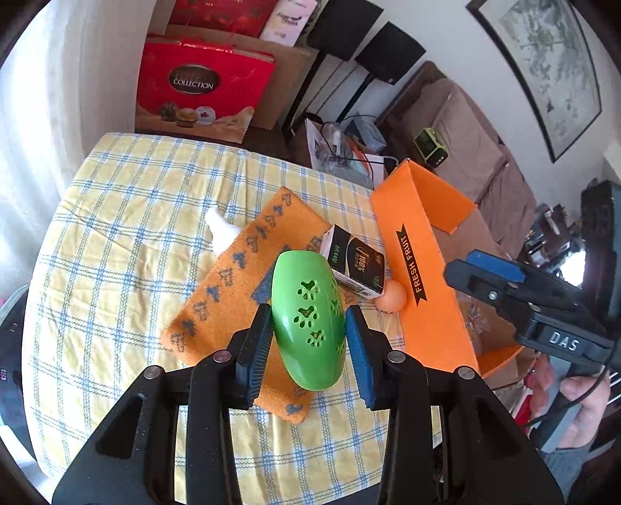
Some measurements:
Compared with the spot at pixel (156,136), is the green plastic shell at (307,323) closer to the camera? Yes.
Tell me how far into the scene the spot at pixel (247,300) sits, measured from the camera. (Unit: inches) About 6.8 inches.
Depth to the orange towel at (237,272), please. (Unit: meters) About 0.173 meters.
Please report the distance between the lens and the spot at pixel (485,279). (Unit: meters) About 0.117 meters.
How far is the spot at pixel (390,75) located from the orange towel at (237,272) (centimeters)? About 87.8 centimeters.
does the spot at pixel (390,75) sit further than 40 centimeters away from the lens Yes.
